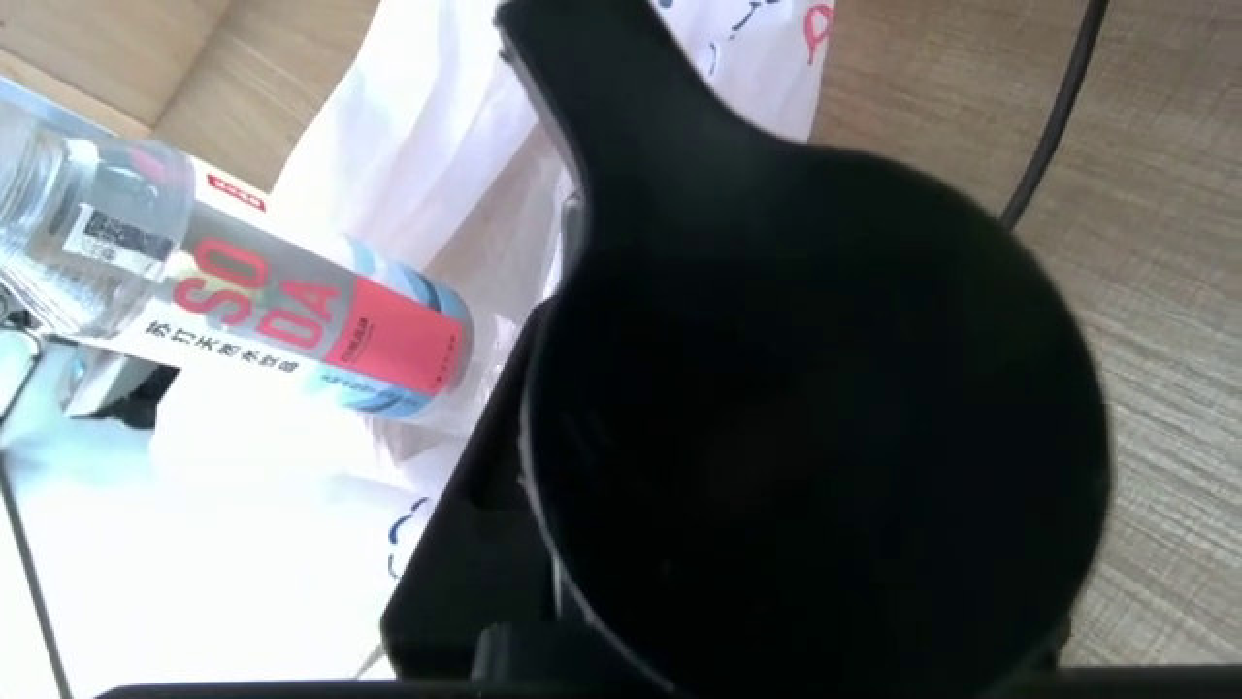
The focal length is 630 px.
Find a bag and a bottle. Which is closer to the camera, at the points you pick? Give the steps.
Bag: at (424, 173), depth ≈ 30.3 cm
Bottle: at (148, 265), depth ≈ 15.6 cm
Compare the depths: 15.6 < 30.3
Closer to the camera: bottle
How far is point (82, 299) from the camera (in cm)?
15.3
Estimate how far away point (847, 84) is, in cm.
25.4
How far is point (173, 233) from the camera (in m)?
0.16
